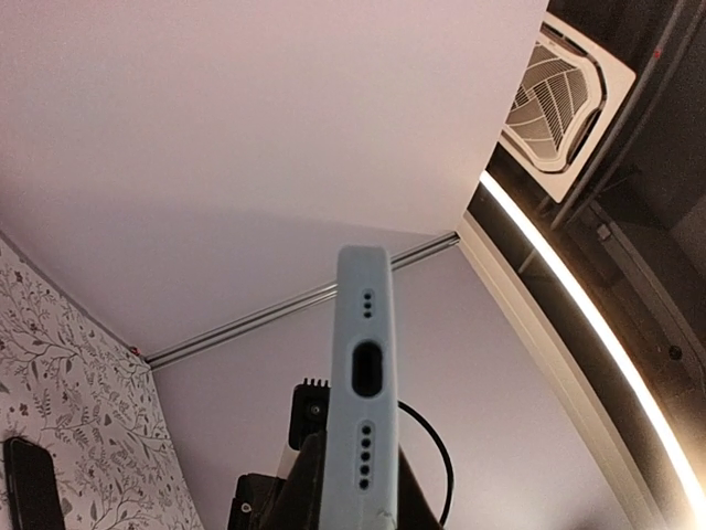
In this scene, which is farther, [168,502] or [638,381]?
[638,381]

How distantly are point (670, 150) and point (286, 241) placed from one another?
2.396 metres

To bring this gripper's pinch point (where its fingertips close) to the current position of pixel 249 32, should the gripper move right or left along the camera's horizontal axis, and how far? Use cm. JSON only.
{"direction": "left", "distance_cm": 11.8}

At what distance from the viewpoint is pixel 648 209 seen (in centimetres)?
202.4

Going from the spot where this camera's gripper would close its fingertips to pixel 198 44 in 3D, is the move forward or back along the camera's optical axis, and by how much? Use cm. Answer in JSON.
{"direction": "forward", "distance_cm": 26.7}

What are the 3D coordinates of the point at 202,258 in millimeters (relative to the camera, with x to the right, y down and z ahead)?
(-274, -2, 665)

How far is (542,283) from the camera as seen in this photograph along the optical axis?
2.691 meters

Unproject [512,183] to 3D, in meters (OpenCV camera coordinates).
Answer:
(1.277, -0.597, 2.726)

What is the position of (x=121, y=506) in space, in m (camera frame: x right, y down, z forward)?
(-0.334, 0.361, 0.400)

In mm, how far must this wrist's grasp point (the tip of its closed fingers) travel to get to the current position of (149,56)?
438

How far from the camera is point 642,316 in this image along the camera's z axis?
222.7 centimetres

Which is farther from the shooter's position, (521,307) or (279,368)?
(521,307)

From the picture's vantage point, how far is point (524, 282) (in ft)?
8.974

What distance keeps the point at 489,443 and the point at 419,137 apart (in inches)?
28.84

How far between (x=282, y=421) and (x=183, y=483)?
28.0cm

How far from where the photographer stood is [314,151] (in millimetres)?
591

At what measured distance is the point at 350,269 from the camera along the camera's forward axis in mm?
85

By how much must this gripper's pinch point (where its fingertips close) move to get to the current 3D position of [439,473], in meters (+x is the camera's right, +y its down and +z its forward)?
(0.211, 0.449, 0.677)

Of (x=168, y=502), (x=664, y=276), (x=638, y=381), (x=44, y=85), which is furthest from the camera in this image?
(x=664, y=276)

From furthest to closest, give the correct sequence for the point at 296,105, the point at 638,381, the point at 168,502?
1. the point at 638,381
2. the point at 168,502
3. the point at 296,105

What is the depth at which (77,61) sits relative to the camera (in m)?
0.295

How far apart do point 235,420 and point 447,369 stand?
54.7 cm

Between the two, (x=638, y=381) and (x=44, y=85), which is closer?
(x=44, y=85)

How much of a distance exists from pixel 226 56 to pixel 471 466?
3.119 ft

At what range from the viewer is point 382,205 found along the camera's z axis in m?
0.805

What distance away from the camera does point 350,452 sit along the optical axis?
61 mm

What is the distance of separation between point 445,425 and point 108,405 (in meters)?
0.739
